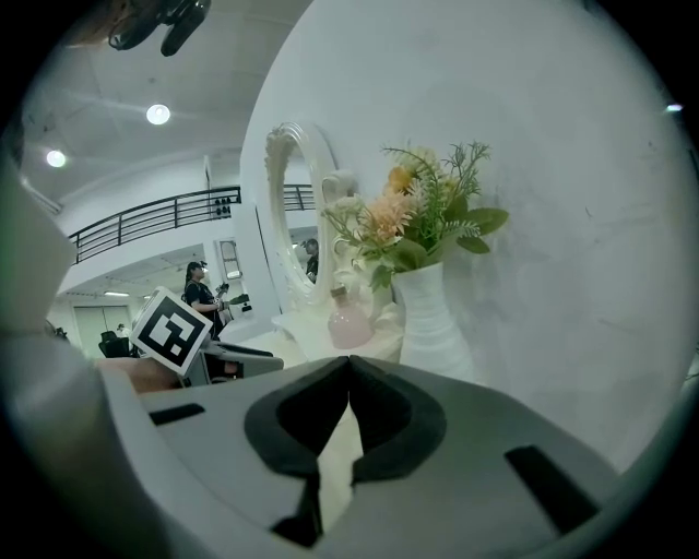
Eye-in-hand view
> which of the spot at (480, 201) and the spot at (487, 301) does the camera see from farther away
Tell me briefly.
Probably the spot at (487, 301).
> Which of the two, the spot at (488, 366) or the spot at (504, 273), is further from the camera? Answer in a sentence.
The spot at (488, 366) is more distant.
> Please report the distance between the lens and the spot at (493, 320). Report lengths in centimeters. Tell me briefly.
Somewhere near 17.2 cm.
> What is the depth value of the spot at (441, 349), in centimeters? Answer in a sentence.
It's about 15.5 cm away.
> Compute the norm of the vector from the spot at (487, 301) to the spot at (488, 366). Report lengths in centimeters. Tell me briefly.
Close to 9.9 cm.
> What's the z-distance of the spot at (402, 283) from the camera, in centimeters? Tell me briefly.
Estimated at 17.5 cm.
